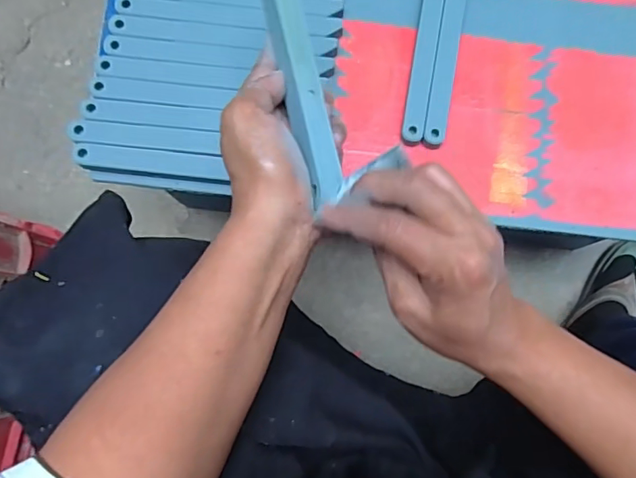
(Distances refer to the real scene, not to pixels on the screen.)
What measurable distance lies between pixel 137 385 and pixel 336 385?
15.6 centimetres

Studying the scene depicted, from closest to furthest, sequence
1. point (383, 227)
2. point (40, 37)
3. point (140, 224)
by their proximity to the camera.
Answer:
point (383, 227), point (140, 224), point (40, 37)

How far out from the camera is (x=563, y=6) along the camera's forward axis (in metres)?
0.490

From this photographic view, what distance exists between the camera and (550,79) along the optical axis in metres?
0.469

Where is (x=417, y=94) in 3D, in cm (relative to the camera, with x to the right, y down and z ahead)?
(9.4, -13.3, 46.2)

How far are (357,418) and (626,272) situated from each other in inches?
21.06

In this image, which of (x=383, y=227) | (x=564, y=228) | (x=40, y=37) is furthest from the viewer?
(x=40, y=37)

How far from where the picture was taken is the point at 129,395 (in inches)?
10.13

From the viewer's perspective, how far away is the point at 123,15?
1.596 feet

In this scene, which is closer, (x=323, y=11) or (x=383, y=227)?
(x=383, y=227)

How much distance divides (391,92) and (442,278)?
28.9 cm

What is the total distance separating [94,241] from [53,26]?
0.651 meters

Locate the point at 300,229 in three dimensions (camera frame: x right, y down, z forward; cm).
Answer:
(-0.8, -0.5, 27.5)

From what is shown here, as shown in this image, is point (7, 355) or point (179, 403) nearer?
point (179, 403)

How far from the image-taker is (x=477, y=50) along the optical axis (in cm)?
47.7

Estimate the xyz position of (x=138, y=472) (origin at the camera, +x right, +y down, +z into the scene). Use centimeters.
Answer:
(-8.4, 11.1, 24.6)

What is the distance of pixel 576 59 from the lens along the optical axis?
0.471m

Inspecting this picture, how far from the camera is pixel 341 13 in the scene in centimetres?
48.7

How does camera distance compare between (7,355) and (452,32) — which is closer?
(7,355)

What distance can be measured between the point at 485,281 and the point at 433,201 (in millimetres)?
46

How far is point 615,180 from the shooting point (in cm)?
45.0

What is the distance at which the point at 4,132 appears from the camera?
81.5 centimetres

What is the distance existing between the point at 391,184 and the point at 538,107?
30.0 centimetres
